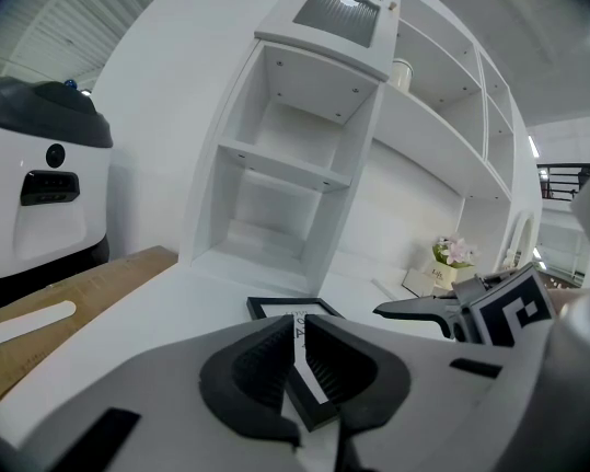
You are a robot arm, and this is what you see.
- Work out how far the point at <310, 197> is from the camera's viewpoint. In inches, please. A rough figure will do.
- about 21 in
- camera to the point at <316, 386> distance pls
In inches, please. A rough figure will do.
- about 6 in
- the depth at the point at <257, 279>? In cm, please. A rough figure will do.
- about 33 cm
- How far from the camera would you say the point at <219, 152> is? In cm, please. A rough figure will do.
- about 27 cm
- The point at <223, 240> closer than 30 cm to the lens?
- no
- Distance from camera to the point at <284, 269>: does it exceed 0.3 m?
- yes
